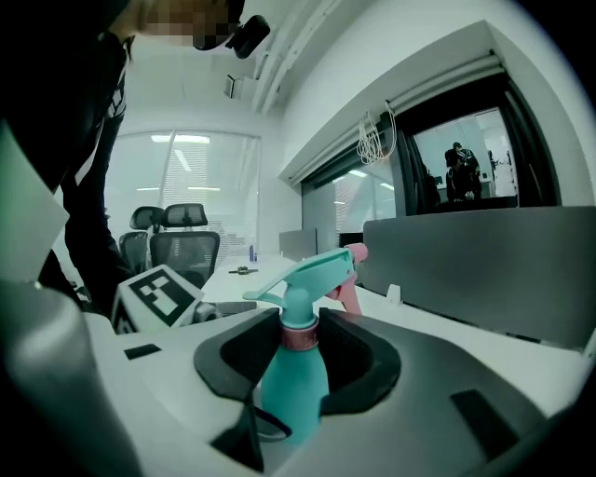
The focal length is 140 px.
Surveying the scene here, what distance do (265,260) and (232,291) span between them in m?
0.741

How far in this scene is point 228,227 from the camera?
5.186ft

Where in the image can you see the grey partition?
[483,271]

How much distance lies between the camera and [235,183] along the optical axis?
5.166 feet

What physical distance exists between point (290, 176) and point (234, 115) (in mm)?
1194

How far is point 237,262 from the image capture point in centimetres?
110.6

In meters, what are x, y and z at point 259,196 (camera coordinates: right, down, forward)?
(-0.492, -0.559, 1.691)

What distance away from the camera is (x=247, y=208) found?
5.420ft

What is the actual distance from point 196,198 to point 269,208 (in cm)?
89.6

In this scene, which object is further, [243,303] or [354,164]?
[354,164]

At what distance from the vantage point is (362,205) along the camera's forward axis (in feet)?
3.986

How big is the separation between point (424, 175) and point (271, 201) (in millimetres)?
1582

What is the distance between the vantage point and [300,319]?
89mm

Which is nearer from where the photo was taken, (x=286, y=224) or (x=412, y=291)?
(x=412, y=291)

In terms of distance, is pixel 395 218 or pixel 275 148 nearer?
pixel 395 218

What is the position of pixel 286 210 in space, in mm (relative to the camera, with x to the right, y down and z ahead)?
(-162, -406, 1845)

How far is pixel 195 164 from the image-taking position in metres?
1.360

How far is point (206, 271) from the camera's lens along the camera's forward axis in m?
0.880
